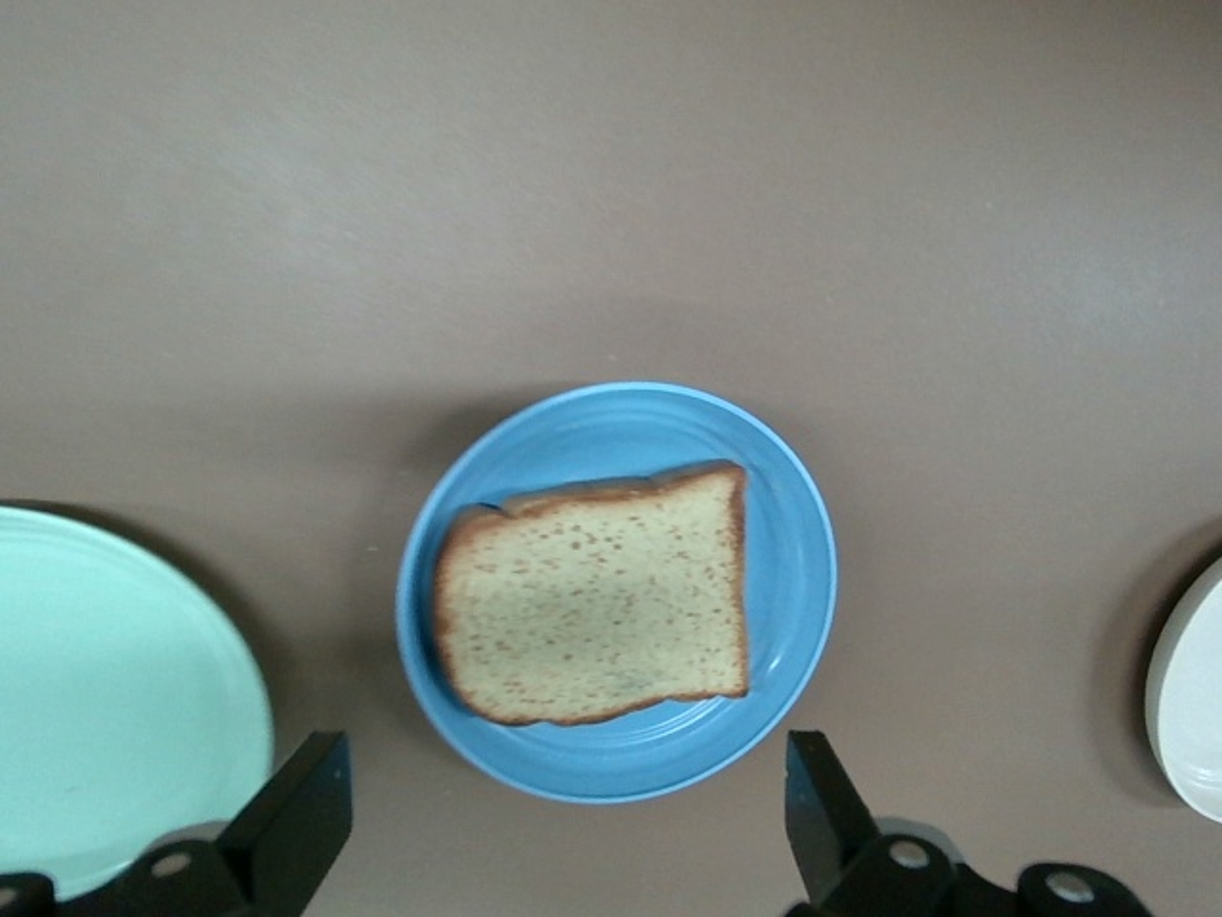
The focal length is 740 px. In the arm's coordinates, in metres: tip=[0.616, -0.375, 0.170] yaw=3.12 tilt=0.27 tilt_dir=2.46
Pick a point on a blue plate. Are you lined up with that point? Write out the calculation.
Blue plate: pixel (621, 428)
Where the gripper would land: (512, 523)
Gap right in the picture ≈ 0.051 m
Gap up in the picture ≈ 0.035 m
Picture right, in the arm's axes = (cos(yaw), sin(yaw)) = (cos(3.12), sin(3.12)) = (-1.000, 0.022)
Picture up, in the arm's axes = (-sin(yaw), cos(yaw)) = (-0.022, -1.000)
Move = gap right · picture right + gap up · picture up = 0.051 · (-1.000, 0.022) + 0.035 · (-0.022, -1.000) = (-0.052, -0.034) m
Goal = tip + move = (0.616, -0.375) + (-0.052, -0.034) = (0.564, -0.409) m
Distance to move = √((-0.052)² + (-0.034)²) = 0.062 m
Lined up (within 0.02 m)? 0.062 ≥ 0.02, so no
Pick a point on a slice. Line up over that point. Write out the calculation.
Slice: pixel (587, 602)
Where the gripper would land: (512, 523)
Gap right in the picture ≈ 0.031 m
Gap up in the picture ≈ -0.039 m
Picture right, in the arm's axes = (cos(yaw), sin(yaw)) = (cos(3.12), sin(3.12)) = (-1.000, 0.022)
Picture up, in the arm's axes = (-sin(yaw), cos(yaw)) = (-0.022, -1.000)
Move = gap right · picture right + gap up · picture up = 0.031 · (-1.000, 0.022) + (-0.039) · (-0.022, -1.000) = (-0.030, 0.040) m
Goal = tip + move = (0.616, -0.375) + (-0.030, 0.040) = (0.586, -0.335) m
Distance to move = √((-0.030)² + 0.040²) = 0.050 m
Lined up to begin with (within 0.02 m)? 0.050 ≥ 0.02, so no
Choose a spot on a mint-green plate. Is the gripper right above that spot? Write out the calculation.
Mint-green plate: pixel (134, 696)
Where the gripper would land: (512, 523)
Gap right in the picture ≈ -0.160 m
Gap up in the picture ≈ -0.064 m
Picture right, in the arm's axes = (cos(yaw), sin(yaw)) = (cos(3.12), sin(3.12)) = (-1.000, 0.022)
Picture up, in the arm's axes = (-sin(yaw), cos(yaw)) = (-0.022, -1.000)
Move = gap right · picture right + gap up · picture up = -0.160 · (-1.000, 0.022) + (-0.064) · (-0.022, -1.000) = (0.161, 0.060) m
Goal = tip + move = (0.616, -0.375) + (0.161, 0.060) = (0.777, -0.315) m
Distance to move = √(0.161² + 0.060²) = 0.172 m
Lined up (within 0.02 m)? 0.172 ≥ 0.02, so no
